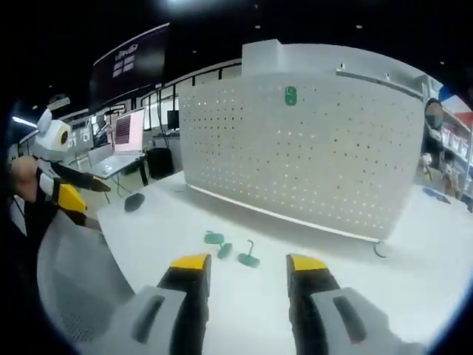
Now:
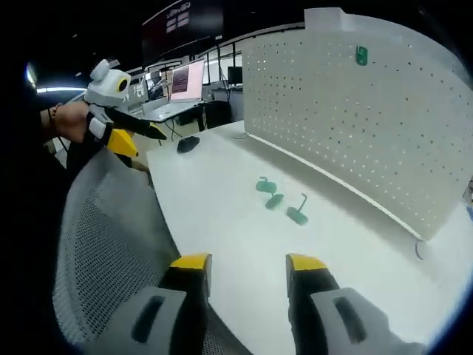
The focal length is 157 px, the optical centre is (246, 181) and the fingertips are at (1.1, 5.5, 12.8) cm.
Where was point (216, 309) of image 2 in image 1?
out of view
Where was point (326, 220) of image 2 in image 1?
[278, 257]
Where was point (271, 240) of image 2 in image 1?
[230, 288]
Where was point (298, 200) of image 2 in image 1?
[246, 246]
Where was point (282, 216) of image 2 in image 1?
[234, 263]
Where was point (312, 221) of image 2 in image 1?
[265, 262]
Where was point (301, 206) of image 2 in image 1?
[250, 251]
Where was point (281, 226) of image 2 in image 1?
[235, 273]
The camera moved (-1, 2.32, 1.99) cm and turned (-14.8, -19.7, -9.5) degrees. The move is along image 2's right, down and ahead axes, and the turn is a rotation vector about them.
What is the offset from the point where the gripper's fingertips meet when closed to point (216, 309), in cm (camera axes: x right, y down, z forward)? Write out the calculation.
Match in image 1: out of view, so can't triangulate
Estimated depth ~ 15.4 cm
Right of the camera ~ -4.1 cm
Down from the camera ~ 17.1 cm
Offset = (right, down, depth) - fingertips = (-4.1, 17.1, 15.4) - (1.1, 5.5, 12.8) = (-5.2, 11.6, 2.6) cm
Between the fingers? no
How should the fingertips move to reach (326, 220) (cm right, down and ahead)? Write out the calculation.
Match in image 1: (278, 257)
Lens distortion: too large to triangulate
Estimated depth ~ 26.6 cm
Right of the camera ~ 15.2 cm
Down from the camera ~ 7.5 cm
Offset = (right, down, depth) - fingertips = (15.2, 7.5, 26.6) - (1.1, 5.5, 12.8) = (14.1, 2.0, 13.8) cm
Between the fingers? no
